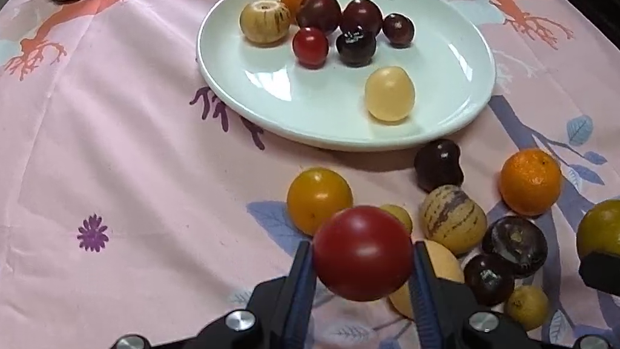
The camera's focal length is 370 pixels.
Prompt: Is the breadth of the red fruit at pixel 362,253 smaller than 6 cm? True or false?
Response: True

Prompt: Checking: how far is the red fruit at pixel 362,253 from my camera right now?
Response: Roughly 10.3 cm from the viewpoint.

